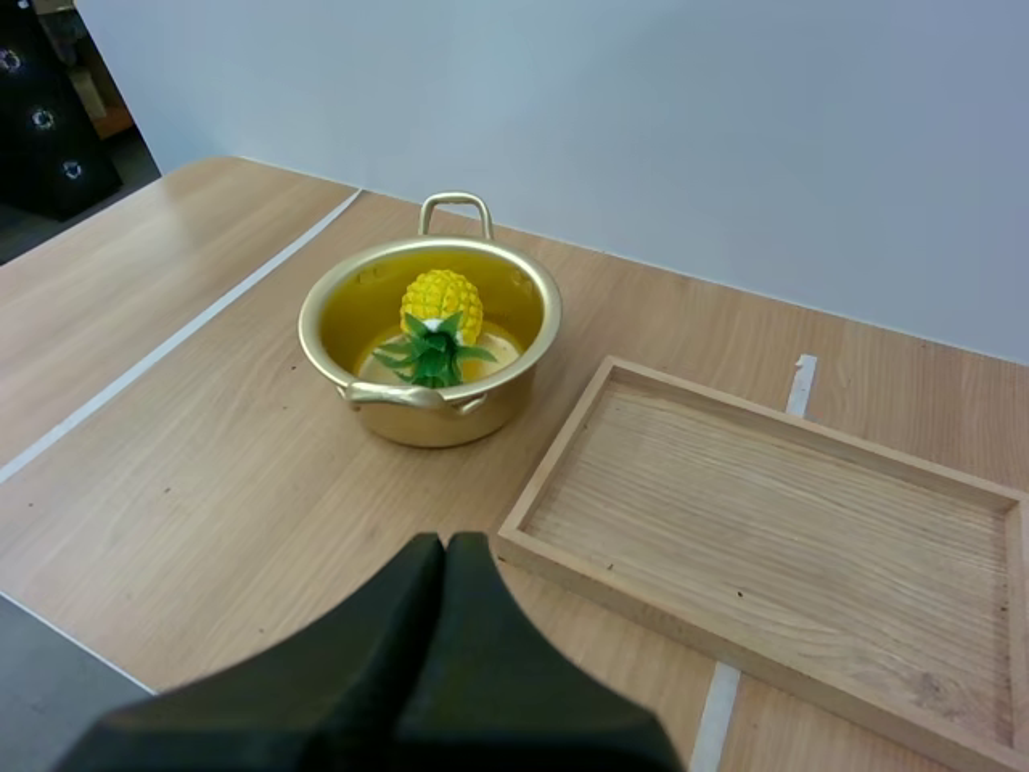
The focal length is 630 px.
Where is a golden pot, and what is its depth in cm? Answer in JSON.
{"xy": [348, 314], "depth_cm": 43.4}
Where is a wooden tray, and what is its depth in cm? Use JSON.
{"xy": [848, 570], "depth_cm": 33.7}
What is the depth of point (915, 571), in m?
0.34
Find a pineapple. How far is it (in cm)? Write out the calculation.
Position in the image: (441, 306)
Endpoints: (401, 311), (495, 360)
Size in pixels = √((495 - 401)² + (360 - 311)²) = 106 px
True size ≈ 7.0 cm
Depth = focal length × true size / size in pixels = 630 × 7.0 / 106 = 41.6 cm
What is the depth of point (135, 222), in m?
0.60
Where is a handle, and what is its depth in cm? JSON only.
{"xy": [455, 197], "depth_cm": 45.6}
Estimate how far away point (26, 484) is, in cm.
39.0
